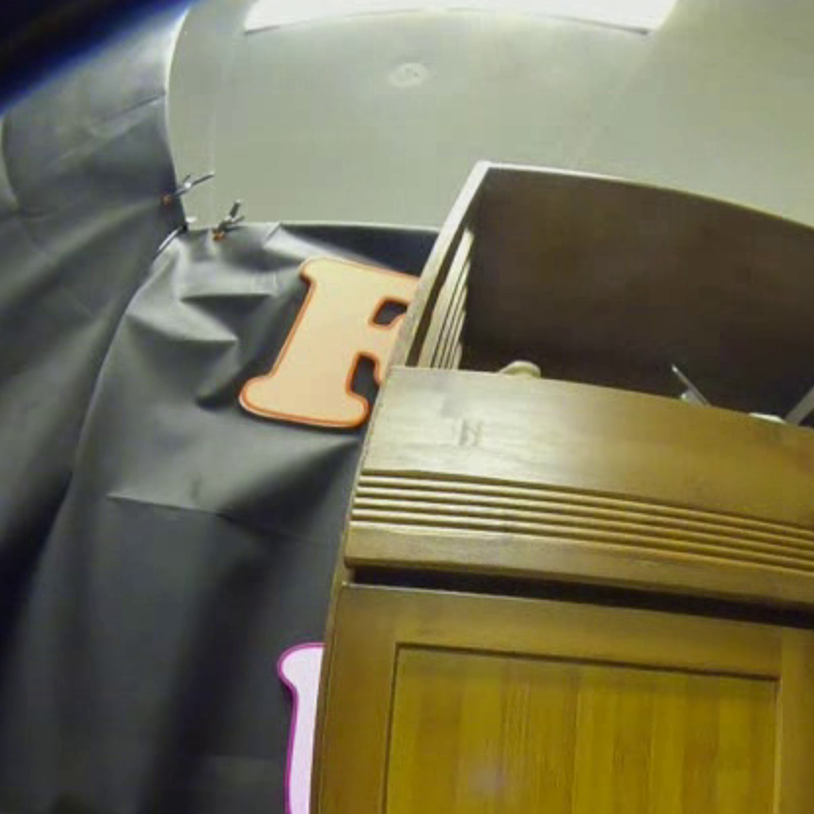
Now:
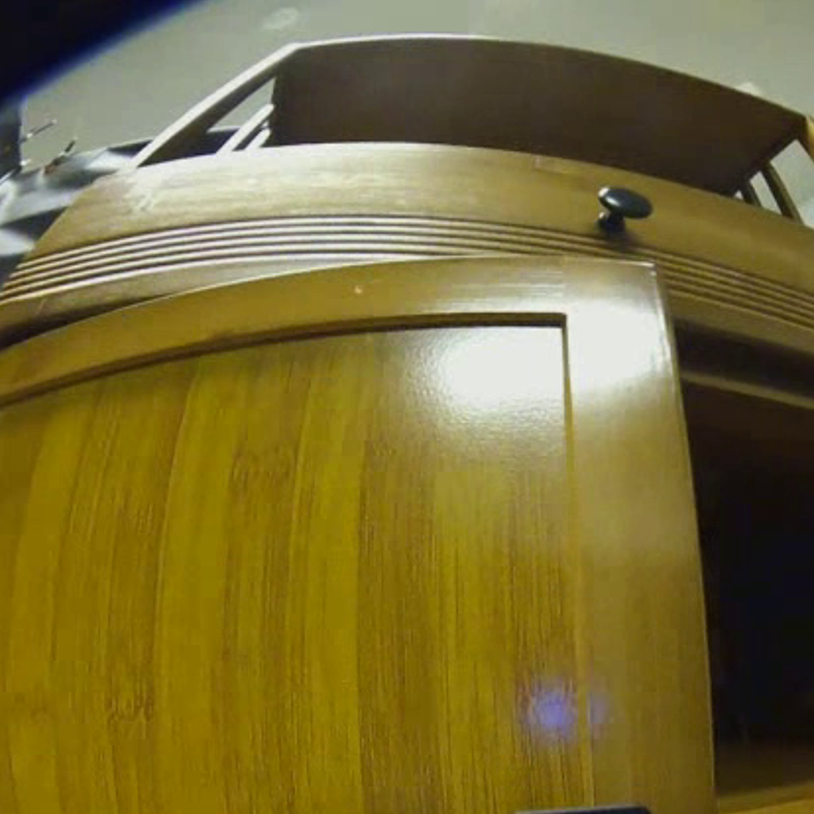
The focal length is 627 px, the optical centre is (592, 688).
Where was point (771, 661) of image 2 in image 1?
out of view
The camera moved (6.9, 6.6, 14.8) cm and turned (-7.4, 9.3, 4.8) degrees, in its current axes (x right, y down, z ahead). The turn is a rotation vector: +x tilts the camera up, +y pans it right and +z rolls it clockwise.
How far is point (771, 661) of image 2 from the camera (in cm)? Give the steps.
Same point in image 1: out of view, so can't triangulate
Estimated depth: about 57.4 cm
